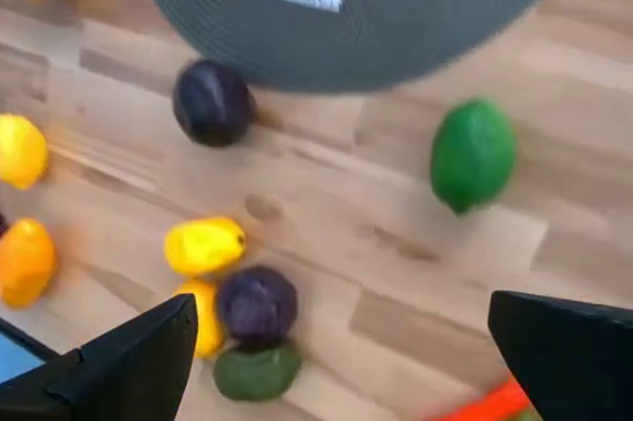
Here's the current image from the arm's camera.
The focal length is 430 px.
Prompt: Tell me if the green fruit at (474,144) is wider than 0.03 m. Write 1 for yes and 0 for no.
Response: 1

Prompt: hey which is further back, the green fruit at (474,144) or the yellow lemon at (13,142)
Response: the yellow lemon

